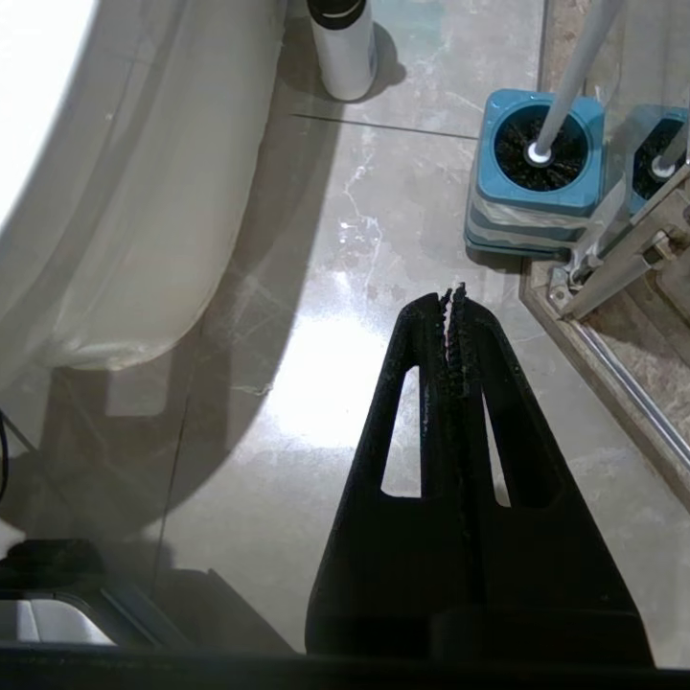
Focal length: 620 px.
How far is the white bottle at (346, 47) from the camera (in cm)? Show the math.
True span ≈ 6.0 cm
Edge pixels: (317, 52), (375, 44)
Span in the image = √((375 − 317)² + (52 − 44)²) = 59 px
Distance from the camera = focal length × true span ÷ span in the image = 620 × 6.0 ÷ 59 = 63.1 cm
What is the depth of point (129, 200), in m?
0.43
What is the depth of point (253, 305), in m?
0.67
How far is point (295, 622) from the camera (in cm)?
59.6
